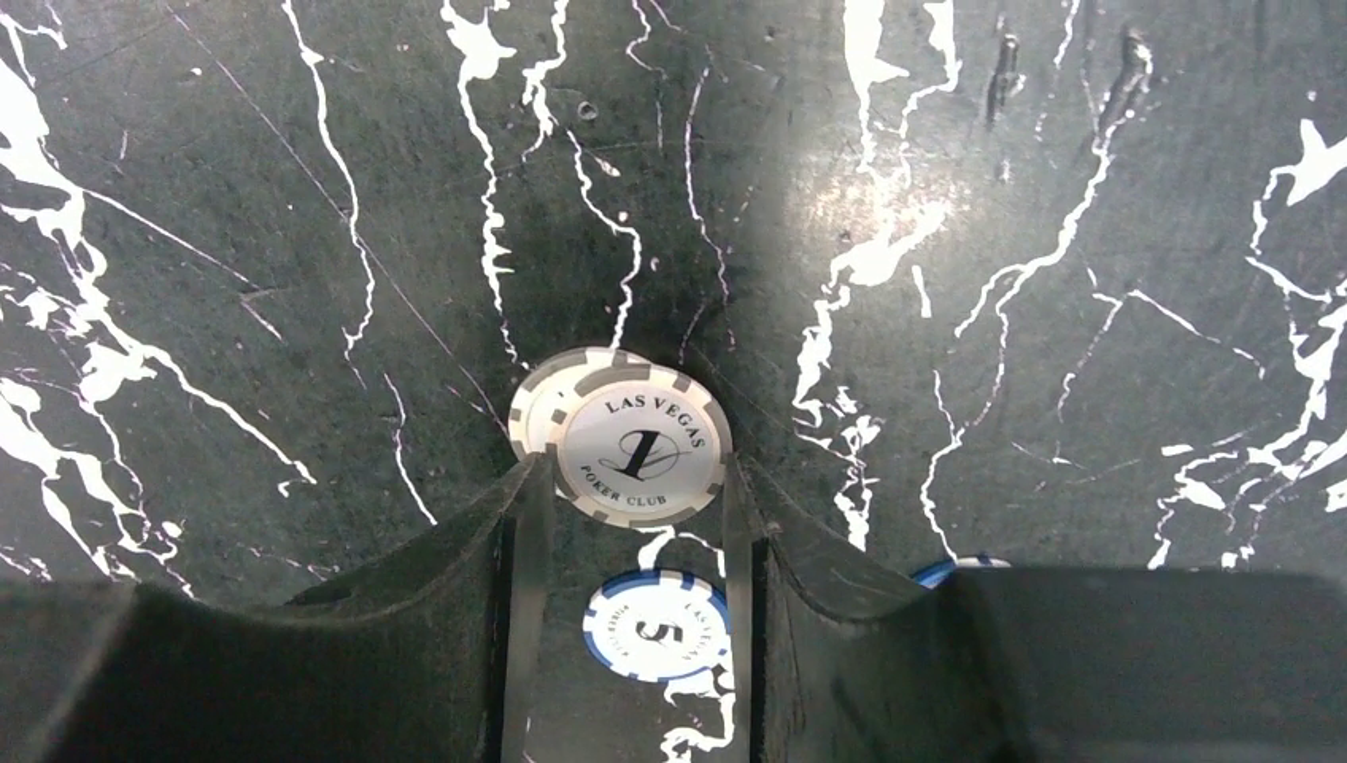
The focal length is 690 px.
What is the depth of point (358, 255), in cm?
13.4
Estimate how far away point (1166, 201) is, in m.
0.127
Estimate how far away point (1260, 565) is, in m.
0.170
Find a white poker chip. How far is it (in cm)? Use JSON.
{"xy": [637, 444], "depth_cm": 14.7}
